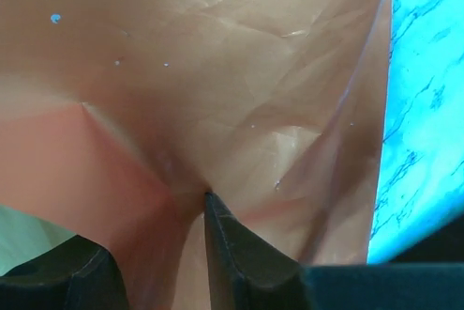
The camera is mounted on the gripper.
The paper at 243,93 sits 55 mm from the gripper's fingertips.
